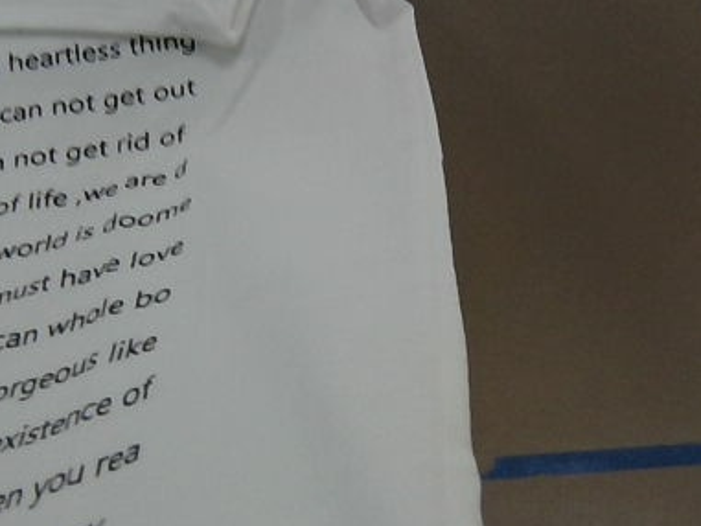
What is the distance between the camera and point column 435, row 85? I need it in inches. No need to be exact.
about 15 inches
What is the distance between the camera and point column 624, row 46? I need it in inches. No need to be exact.
about 15 inches
What is the distance between the camera and point column 129, row 96? I need it in inches. No need to be exact.
about 13 inches
